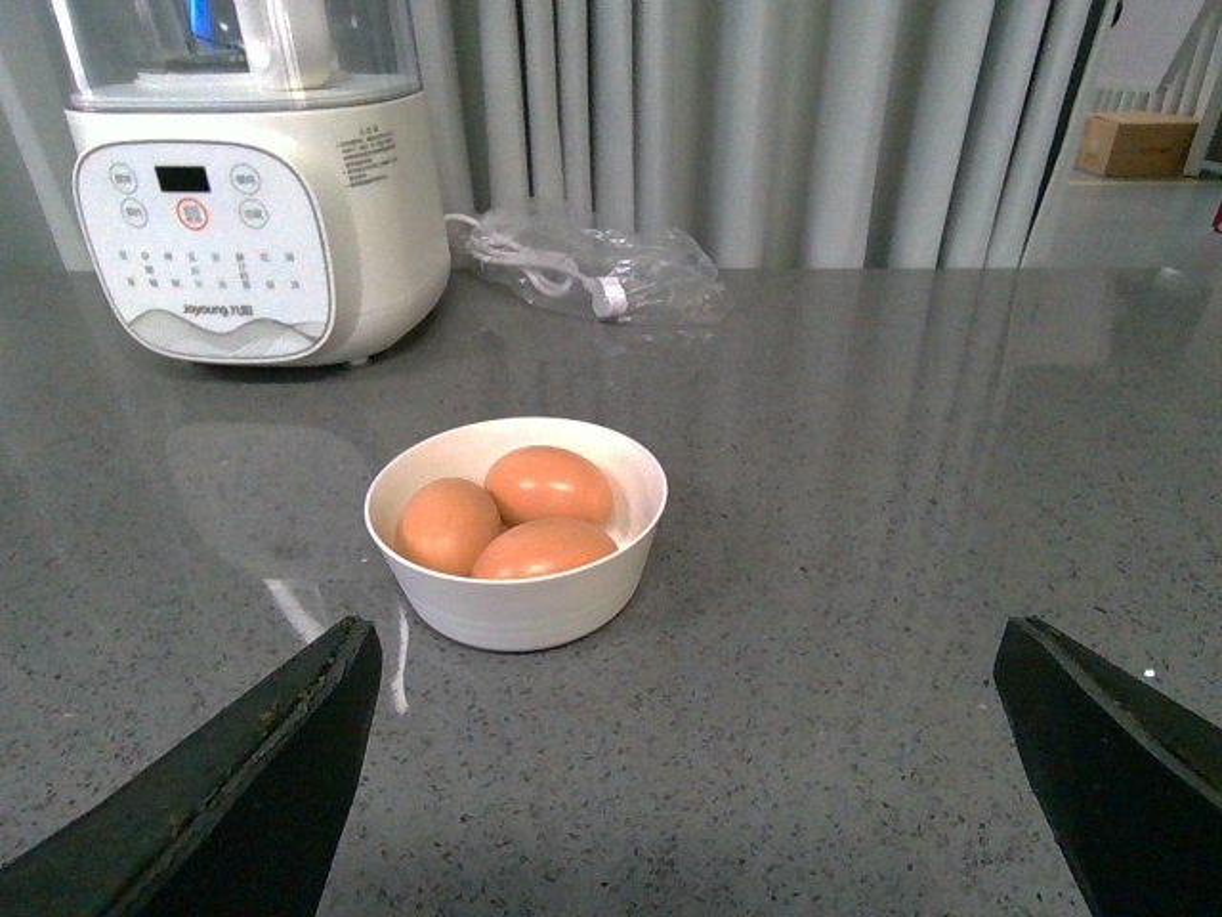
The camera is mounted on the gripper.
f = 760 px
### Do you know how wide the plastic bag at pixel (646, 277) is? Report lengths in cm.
approximately 7.0 centimeters

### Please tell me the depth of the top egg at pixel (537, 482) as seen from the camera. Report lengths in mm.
approximately 315 millimeters

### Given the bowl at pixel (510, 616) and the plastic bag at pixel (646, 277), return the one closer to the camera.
the bowl

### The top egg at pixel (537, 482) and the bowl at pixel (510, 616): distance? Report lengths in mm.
approximately 69 millimeters

